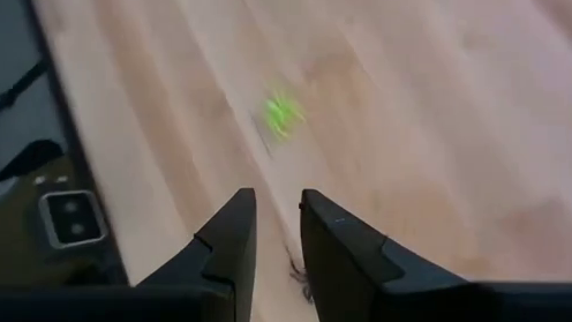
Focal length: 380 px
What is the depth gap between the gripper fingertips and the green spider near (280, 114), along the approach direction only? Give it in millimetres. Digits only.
143

